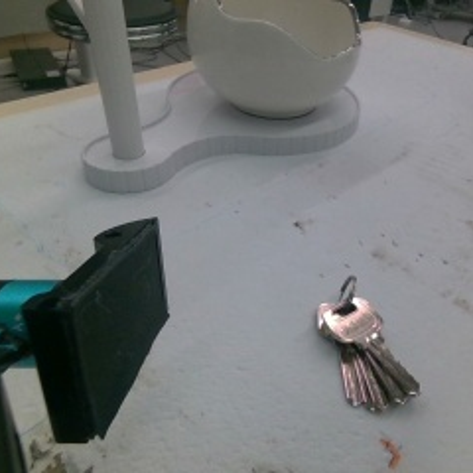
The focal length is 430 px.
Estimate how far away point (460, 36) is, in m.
3.10
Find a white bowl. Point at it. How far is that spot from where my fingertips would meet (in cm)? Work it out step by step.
Where the fingertips would meet: at (332, 264), depth ≈ 11.4 cm
White bowl: at (272, 46), depth ≈ 28.0 cm
Ahead = object depth − fingertip depth = 28.0 − 11.4 = 16.6 cm
Right of the fingertips ≈ -2.5 cm
Down from the fingertips ≈ -13.2 cm
Straight-line distance = √(ahead² + right² + down²) = √(16.6² + (-2.5)² + (-13.2)²) = 21.4 cm
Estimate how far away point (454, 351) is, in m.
0.20
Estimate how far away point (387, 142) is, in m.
0.36
